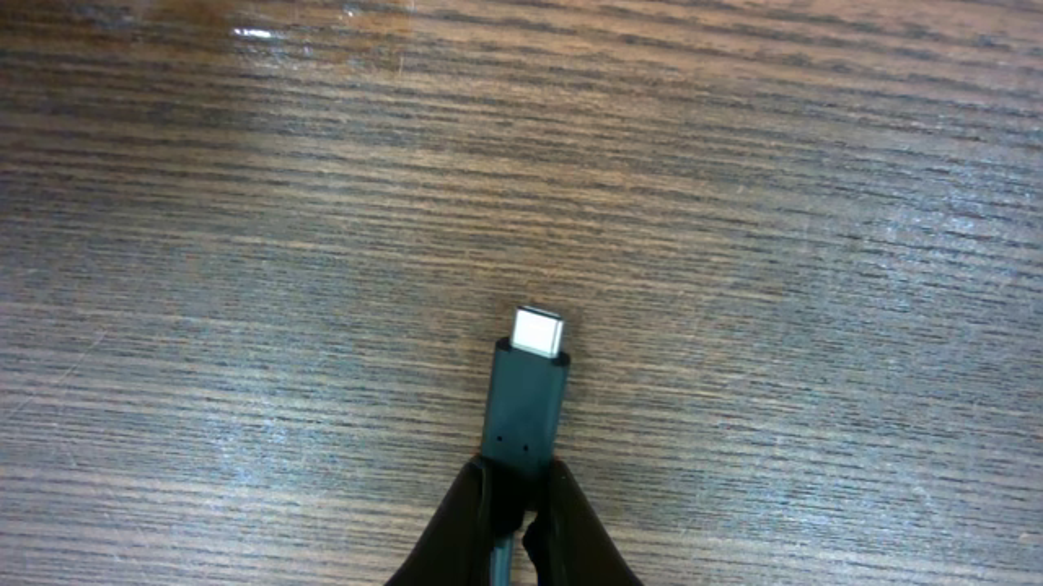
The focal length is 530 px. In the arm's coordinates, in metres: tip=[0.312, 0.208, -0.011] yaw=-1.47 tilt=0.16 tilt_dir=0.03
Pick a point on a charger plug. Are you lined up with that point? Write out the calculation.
Charger plug: pixel (530, 399)
Spot straight below the gripper: (515, 485)
Gap right in the image ≈ 0.002 m
Gap up in the image ≈ 0.019 m
Image right, in the arm's axes = (cos(yaw), sin(yaw)) = (cos(-1.47), sin(-1.47)) = (0.101, -0.995)
Image up, in the arm's axes = (-sin(yaw), cos(yaw)) = (0.995, 0.101)
Move = gap right · image right + gap up · image up = 0.002 · (0.101, -0.995) + 0.019 · (0.995, 0.101) = (0.019, 0.000) m
New position = tip + move = (0.312, 0.208) + (0.019, 0.000) = (0.331, 0.208) m
Length of the move = √(0.019² + 0.000²) = 0.019 m
Lined up (within 0.02 m)? 0.019 < 0.02, so yes
